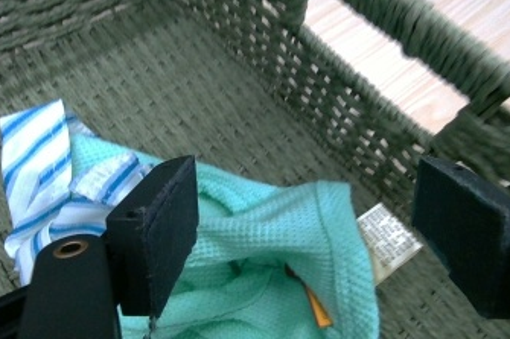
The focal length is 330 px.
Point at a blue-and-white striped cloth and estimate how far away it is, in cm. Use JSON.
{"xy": [41, 180], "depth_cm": 14.7}
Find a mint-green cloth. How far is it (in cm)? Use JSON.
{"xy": [259, 263], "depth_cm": 16.8}
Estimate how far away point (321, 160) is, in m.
0.208
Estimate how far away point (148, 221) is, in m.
0.068
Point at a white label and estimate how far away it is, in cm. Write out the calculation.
Pixel: (388, 240)
Endpoints: (360, 215), (400, 265)
Apparent size = √((400 − 360)² + (265 − 215)²) = 64 px
True size ≈ 3.4 cm
Depth = focal length × true size / apparent size = 330 × 3.4 / 64 = 17.5 cm
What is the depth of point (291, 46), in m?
0.181
